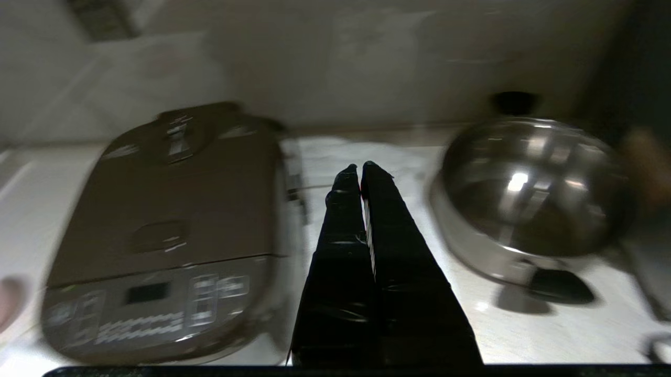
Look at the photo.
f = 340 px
[request] Determine whether the steel pan @ x=530, y=193 is positioned at a distance of less than 110 cm from the camera. (Y/N)
[reply] Y
[request] Could you estimate how far the cooker @ x=167, y=225 is from the camera in centimetres?
[reply] 35.4 cm
[request] Can you tell how much farther the camera is from the spot at pixel x=535, y=18 than from the spot at pixel x=120, y=286 in centimetres?
[reply] 15.8 cm
[request] I want the one farther from the camera, the spot at pixel x=566, y=226 or the spot at pixel x=37, y=51.
[reply] The spot at pixel x=37, y=51
[request] What's the camera depth reading for the spot at pixel x=390, y=100 in centimetres?
[reply] 61.9 cm
